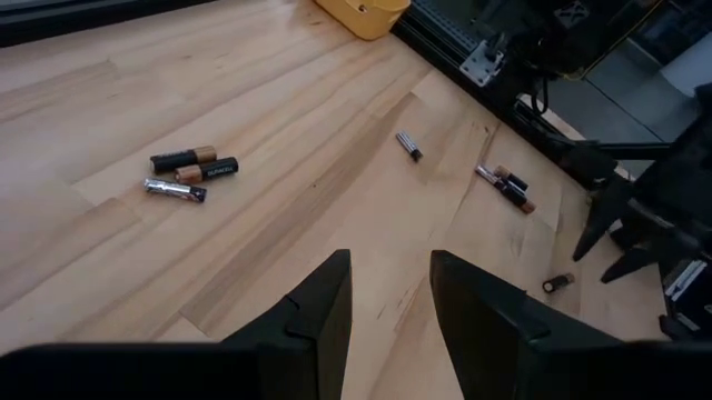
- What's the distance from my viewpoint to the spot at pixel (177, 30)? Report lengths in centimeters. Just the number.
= 37.7
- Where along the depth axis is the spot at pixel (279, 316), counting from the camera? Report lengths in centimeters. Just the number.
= 6.6
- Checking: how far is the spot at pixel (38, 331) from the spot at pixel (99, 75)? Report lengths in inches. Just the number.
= 8.5
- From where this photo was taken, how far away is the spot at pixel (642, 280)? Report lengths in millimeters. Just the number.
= 515
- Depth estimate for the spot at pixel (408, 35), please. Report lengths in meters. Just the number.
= 0.592
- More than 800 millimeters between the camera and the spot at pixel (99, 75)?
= No.
